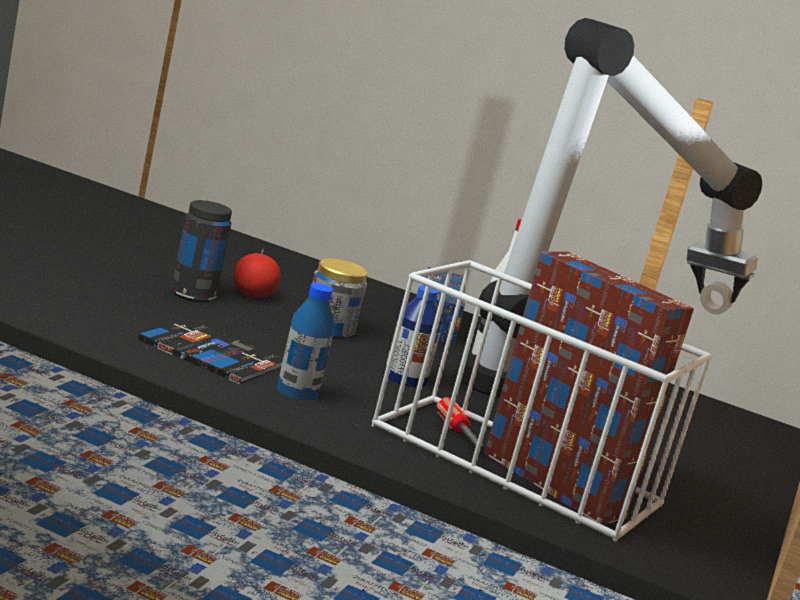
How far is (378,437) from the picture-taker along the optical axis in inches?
65.41

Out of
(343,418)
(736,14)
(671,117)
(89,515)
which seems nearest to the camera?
(343,418)

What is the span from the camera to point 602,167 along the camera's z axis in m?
4.804

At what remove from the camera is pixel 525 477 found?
164.5cm

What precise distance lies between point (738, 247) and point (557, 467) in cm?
68.1

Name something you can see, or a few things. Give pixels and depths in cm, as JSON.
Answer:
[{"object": "box", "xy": [606, 326], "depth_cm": 154.8}, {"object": "screwdriver", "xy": [457, 420], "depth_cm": 172.8}]

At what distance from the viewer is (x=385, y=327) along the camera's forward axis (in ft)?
6.903

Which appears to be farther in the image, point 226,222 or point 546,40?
point 546,40

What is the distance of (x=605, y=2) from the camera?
465.5cm

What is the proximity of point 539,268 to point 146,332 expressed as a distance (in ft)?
1.855

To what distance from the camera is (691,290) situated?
191.45 inches

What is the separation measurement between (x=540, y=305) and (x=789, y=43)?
3.337 m

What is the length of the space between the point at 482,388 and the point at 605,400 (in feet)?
1.242

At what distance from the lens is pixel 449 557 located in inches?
135.11

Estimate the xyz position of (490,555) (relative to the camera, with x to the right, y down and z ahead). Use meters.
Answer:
(0.247, 0.697, 3.500)

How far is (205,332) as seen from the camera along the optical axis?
1851mm

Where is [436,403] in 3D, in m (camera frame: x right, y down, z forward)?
(0.052, 0.147, 1.829)

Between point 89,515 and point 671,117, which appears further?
point 89,515
